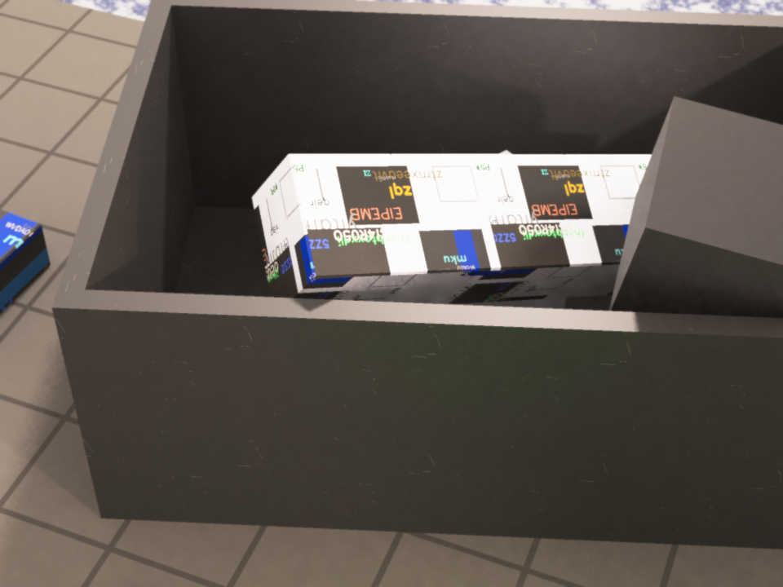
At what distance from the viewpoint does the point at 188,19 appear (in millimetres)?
597

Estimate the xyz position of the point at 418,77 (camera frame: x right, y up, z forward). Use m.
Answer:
(0.012, 0.099, 0.613)

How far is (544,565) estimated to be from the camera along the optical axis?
527 millimetres

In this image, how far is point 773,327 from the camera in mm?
454

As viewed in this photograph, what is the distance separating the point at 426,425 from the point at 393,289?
0.052 meters

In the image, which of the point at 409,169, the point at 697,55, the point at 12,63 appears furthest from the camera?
the point at 12,63

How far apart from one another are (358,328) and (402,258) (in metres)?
0.034

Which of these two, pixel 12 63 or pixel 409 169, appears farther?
pixel 12 63

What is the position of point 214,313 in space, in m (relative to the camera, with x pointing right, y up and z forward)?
(-0.060, -0.007, 0.456)

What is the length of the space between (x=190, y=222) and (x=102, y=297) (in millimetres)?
206

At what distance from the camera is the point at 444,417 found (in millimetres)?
487

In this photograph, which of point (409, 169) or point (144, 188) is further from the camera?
point (144, 188)

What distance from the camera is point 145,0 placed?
2.409 metres

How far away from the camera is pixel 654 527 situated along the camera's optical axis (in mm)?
527

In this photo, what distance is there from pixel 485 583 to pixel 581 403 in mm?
90

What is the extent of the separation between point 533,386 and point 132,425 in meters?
0.149

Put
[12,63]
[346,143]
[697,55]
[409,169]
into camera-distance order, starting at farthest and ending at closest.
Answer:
[12,63] > [346,143] > [697,55] > [409,169]

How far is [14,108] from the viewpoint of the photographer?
737 millimetres

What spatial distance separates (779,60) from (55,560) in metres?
0.376

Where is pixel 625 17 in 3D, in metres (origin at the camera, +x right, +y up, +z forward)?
(0.103, 0.122, 0.590)

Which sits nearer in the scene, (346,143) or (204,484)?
(204,484)

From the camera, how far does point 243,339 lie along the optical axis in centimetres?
46.3

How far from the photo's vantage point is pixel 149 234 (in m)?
0.567
